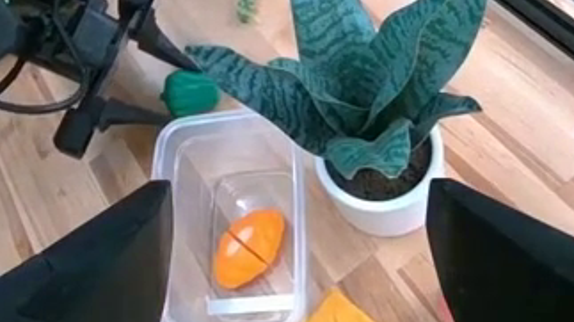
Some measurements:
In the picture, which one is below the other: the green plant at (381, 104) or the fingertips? The fingertips.
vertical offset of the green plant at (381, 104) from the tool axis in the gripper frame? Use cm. Down: 6.6 cm.
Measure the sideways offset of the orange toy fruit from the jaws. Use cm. Left: 1.6 cm.
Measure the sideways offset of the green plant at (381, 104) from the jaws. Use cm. Right: 6.6 cm.
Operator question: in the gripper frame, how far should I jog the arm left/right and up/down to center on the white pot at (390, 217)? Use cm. Right: 9.0 cm, down: 17.2 cm.
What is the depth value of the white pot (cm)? 42.5 cm.
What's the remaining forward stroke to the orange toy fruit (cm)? 30.5 cm.
